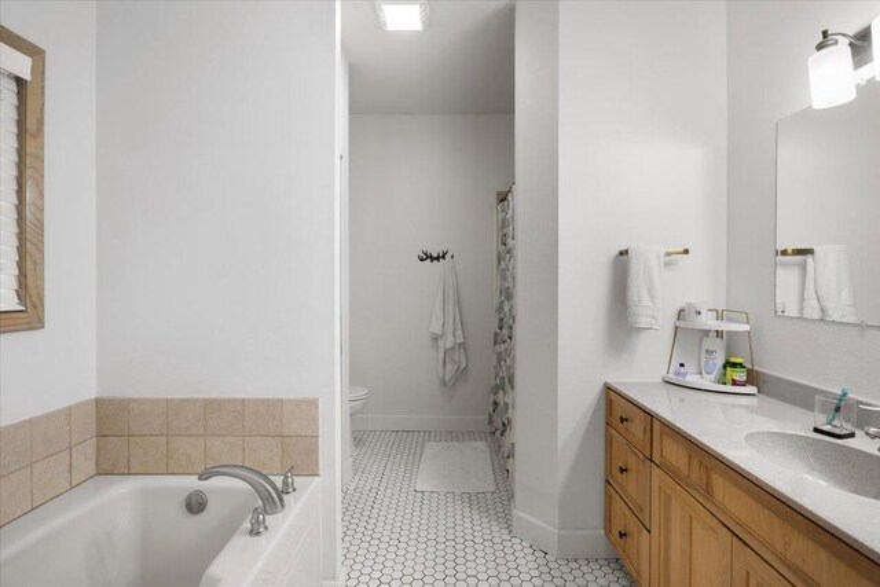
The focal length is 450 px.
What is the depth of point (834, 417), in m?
1.30
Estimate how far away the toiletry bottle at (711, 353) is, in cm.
195.0
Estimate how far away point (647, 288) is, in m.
1.91
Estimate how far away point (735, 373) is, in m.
1.86
